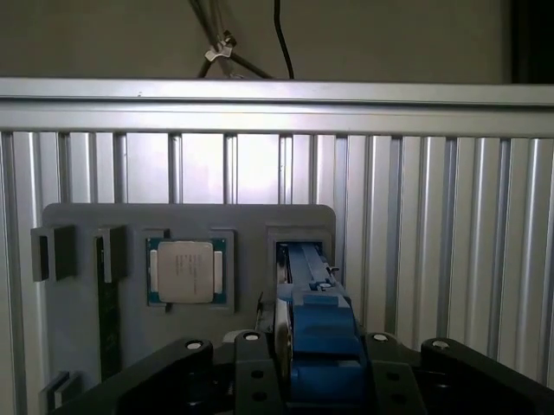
In this image, is the tray at (86, 215) over 100 mm away from the camera? Return JSON.
Answer:
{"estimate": true}
The spot at pixel (315, 367) to the tray at (86, 215), how far (millimeters)? Roughly is fine. Return JSON.
Answer:
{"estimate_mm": 204}
From the viewpoint of this shot, is the spot at pixel (252, 290) under 100 mm away? Return JSON.
Answer:
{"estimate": false}
What distance separates the spot at pixel (186, 241) from the camera (millimeters)? Roughly is fine. Return JSON.
Answer:
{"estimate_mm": 224}
